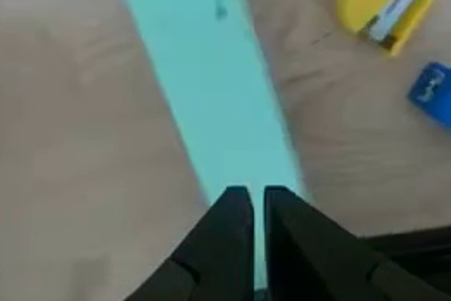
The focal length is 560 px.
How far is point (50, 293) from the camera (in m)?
0.22
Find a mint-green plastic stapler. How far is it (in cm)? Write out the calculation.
Position in the image: (213, 51)
Edges: (179, 129), (277, 97)
Span in pixels = √((277 − 179)² + (129 − 97)²) = 103 px
Physical span ≈ 2.8 cm
Distance from the camera = focal length × physical span / span in pixels = 560 × 2.8 / 103 = 15.2 cm
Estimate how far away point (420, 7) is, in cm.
17.6
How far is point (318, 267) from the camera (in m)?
0.07
